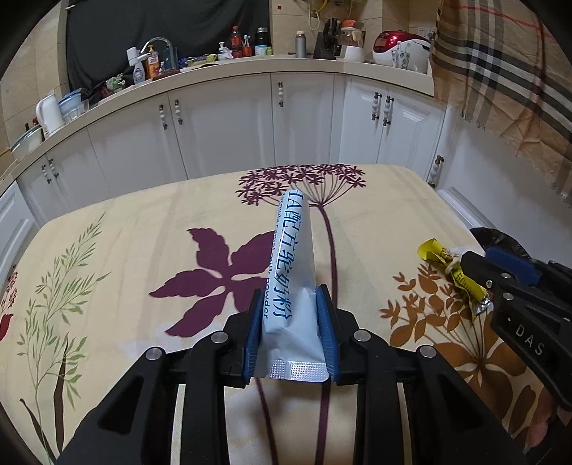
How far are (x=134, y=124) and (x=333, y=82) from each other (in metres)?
0.902

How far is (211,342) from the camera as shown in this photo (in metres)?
0.072

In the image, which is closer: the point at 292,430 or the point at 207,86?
the point at 292,430

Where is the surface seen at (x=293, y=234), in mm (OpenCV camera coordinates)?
(4, 1, 114)

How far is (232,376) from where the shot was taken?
6.1cm

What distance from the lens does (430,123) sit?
0.492 meters

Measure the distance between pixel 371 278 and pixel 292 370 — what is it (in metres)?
0.108

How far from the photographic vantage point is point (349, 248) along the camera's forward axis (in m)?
0.192

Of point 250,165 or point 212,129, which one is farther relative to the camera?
point 250,165

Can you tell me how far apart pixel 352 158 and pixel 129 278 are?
1.038 metres

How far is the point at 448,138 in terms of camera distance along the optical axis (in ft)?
1.466

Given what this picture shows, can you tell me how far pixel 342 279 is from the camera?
168 millimetres

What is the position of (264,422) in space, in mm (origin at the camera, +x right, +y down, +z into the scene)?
(-13, 112, 94)

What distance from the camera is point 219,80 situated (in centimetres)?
71.4

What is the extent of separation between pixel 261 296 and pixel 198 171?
100.8 centimetres

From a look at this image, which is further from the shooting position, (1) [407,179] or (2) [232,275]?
(1) [407,179]

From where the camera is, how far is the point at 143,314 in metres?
0.145

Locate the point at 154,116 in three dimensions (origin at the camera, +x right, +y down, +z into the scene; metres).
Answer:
(-0.554, -0.491, 0.722)

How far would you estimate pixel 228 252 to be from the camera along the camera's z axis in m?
0.193

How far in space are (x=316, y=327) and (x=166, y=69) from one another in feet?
4.957

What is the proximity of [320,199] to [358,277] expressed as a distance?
0.346 ft

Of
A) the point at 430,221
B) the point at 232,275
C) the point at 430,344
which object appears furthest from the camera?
the point at 430,221

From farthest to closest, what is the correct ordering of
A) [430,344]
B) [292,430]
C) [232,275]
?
[232,275]
[430,344]
[292,430]
